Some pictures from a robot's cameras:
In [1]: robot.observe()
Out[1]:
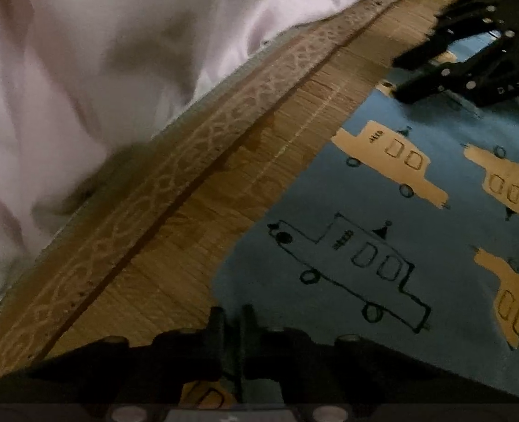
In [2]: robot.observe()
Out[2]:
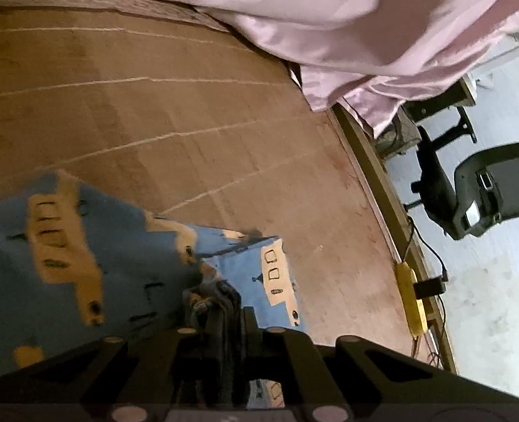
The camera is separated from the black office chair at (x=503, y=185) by 120.8 centimeters.
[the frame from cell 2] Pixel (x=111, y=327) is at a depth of 18.3 centimeters.
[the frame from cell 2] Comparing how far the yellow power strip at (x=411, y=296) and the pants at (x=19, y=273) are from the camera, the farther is the yellow power strip.
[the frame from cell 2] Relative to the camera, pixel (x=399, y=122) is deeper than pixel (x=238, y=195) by 47.1 centimeters.
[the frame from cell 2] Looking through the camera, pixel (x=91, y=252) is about 19.2 centimeters away.
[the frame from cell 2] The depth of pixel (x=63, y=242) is 17.8 centimeters.
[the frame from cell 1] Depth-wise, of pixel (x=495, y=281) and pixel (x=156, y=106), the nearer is pixel (x=495, y=281).
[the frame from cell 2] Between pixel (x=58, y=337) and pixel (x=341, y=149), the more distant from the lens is pixel (x=341, y=149).
